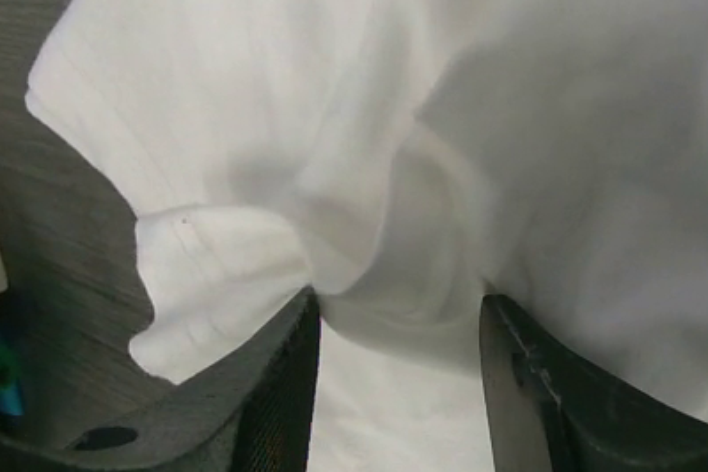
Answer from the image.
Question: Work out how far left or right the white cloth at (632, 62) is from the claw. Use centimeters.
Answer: Best guess: 3.6cm to the right.

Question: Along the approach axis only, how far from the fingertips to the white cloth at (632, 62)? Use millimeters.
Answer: Approx. 7mm.

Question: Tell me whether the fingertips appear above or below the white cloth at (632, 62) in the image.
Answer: In the image, the fingertips are below the white cloth at (632, 62).

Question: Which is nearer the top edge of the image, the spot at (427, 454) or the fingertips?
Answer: The fingertips are nearer the top of the image than the spot at (427, 454).

